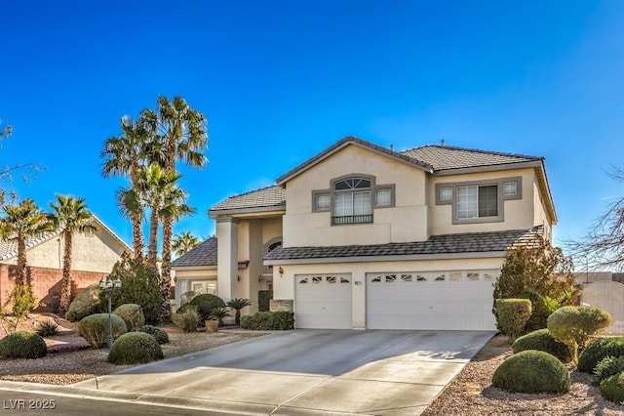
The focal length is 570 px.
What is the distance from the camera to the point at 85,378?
12.8m

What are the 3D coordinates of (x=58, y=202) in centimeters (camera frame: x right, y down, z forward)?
(-1350, -29, 3036)

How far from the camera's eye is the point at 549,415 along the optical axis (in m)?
8.96

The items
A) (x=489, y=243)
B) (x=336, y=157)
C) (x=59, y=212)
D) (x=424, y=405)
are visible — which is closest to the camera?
(x=424, y=405)

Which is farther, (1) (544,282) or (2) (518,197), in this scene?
(2) (518,197)

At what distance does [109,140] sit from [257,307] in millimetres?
11705

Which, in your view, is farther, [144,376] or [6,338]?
[6,338]

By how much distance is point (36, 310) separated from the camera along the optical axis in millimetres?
29859

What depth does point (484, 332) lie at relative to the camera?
62.7 ft

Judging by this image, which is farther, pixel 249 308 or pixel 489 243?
pixel 249 308

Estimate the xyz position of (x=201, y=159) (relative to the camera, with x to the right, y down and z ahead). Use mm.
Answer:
(-5738, -2502, 29500)

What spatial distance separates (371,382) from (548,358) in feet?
11.5

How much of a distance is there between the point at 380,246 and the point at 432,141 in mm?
8067

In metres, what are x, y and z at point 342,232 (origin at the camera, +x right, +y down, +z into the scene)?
(1.26, 1.02, 23.42)

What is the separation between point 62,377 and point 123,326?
5.06 metres

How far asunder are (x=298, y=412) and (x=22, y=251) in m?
23.7

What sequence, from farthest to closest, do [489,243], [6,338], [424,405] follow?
1. [489,243]
2. [6,338]
3. [424,405]

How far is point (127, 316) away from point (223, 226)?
723 cm

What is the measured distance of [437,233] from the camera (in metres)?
22.6

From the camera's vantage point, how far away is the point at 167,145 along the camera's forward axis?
1142 inches

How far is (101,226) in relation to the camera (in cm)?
4172

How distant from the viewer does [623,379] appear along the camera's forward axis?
9461 mm

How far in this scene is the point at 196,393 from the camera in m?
11.3
